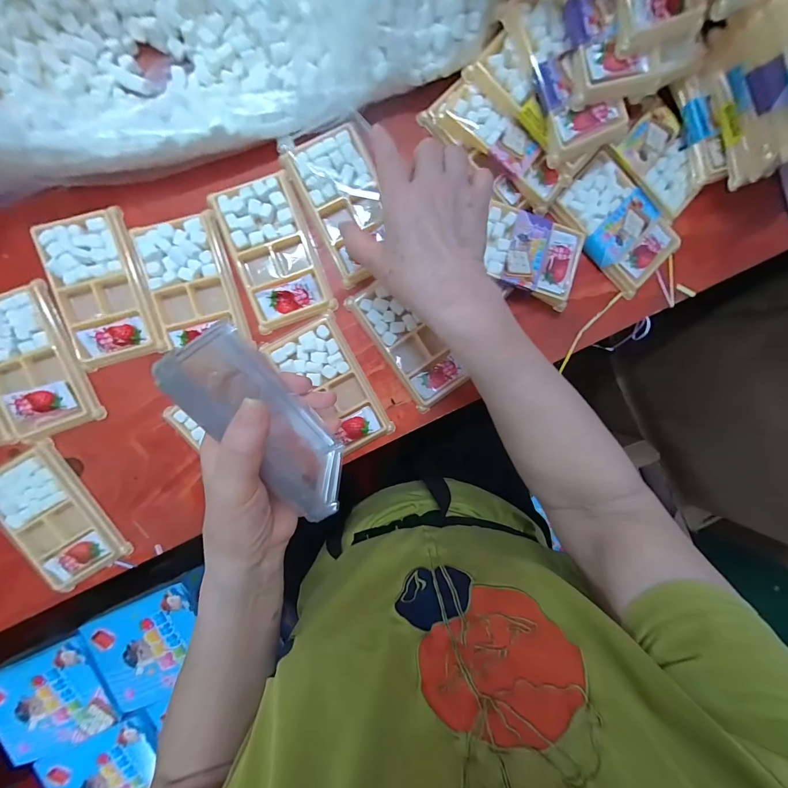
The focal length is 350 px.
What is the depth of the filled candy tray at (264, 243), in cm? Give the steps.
Edges: (245, 182), (300, 321)
Physical size: about 14.4 cm
Apparent size = sqrt((300 - 245)^2 + (321 - 182)^2) = 149 px
Distance from the camera = focal length * physical size / apparent size = 350 * 14.4 / 149 = 33.8 cm
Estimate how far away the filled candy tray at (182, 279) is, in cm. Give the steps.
Edges: (154, 224), (189, 341)
Physical size: about 11.7 cm
Apparent size = sqrt((189 - 154)^2 + (341 - 224)^2) = 122 px
Distance from the camera = focal length * physical size / apparent size = 350 * 11.7 / 122 = 33.6 cm
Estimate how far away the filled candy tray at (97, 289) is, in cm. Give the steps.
Edges: (74, 216), (120, 360)
Physical size: about 14.1 cm
Apparent size = sqrt((120 - 74)^2 + (360 - 216)^2) = 151 px
Distance from the camera = focal length * physical size / apparent size = 350 * 14.1 / 151 = 32.7 cm
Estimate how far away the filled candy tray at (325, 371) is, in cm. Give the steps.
Edges: (294, 329), (361, 446)
Physical size: about 13.5 cm
Apparent size = sqrt((361 - 294)^2 + (446 - 329)^2) = 135 px
Distance from the camera = focal length * physical size / apparent size = 350 * 13.5 / 135 = 35.0 cm
